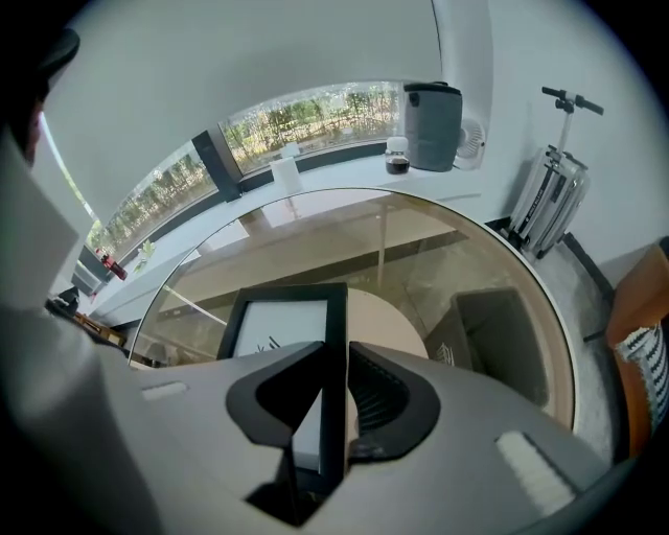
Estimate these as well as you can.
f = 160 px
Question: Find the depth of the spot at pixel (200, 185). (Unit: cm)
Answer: 56.7 cm

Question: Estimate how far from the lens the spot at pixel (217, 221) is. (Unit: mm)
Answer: 471 mm

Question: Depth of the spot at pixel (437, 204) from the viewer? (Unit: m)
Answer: 0.199 m

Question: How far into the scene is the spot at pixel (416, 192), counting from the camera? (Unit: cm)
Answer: 44.6 cm

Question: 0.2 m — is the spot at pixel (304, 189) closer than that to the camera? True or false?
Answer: False

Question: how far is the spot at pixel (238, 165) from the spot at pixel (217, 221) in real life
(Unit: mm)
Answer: 305 mm

